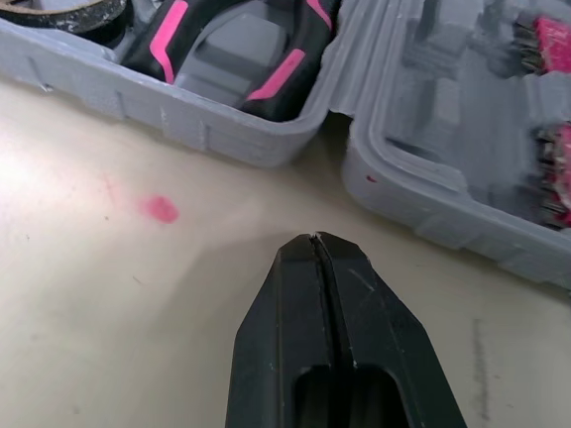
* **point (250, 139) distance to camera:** 9.7 centimetres
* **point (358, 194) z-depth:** 10.4 centimetres
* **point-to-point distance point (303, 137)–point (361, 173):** 1.7 centimetres
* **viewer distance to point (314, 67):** 11.6 centimetres
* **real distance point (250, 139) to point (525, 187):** 8.9 centimetres
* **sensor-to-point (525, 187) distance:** 12.4 centimetres
